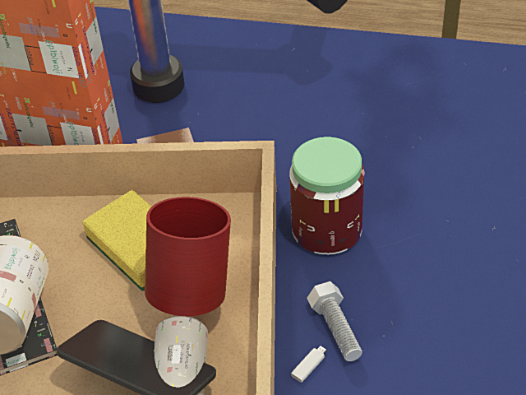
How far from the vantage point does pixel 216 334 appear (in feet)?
3.35

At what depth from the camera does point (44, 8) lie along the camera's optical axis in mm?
1012

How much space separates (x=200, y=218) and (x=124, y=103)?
335 mm

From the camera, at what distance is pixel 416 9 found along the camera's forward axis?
2.81 metres

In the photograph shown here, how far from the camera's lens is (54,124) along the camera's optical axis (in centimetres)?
114.0

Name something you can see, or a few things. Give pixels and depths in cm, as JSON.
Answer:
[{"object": "bolt", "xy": [334, 318], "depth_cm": 100.2}, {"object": "mug", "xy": [186, 262], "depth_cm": 94.2}]

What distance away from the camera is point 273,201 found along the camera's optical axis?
105.5 centimetres

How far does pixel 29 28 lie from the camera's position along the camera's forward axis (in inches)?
40.89

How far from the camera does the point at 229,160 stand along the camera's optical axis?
1122 mm

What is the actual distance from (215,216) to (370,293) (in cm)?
19.3

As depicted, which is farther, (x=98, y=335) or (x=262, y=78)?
(x=262, y=78)

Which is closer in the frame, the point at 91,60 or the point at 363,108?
the point at 91,60

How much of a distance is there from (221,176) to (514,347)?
1.259 ft

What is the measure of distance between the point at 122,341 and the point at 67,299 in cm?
11.8

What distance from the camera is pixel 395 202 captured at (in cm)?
114.2

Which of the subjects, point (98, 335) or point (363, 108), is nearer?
point (98, 335)

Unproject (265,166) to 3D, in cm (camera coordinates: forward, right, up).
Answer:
(108.7, 0.2, 3.5)

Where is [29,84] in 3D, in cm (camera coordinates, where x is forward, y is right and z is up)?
(110.2, -26.6, 12.9)
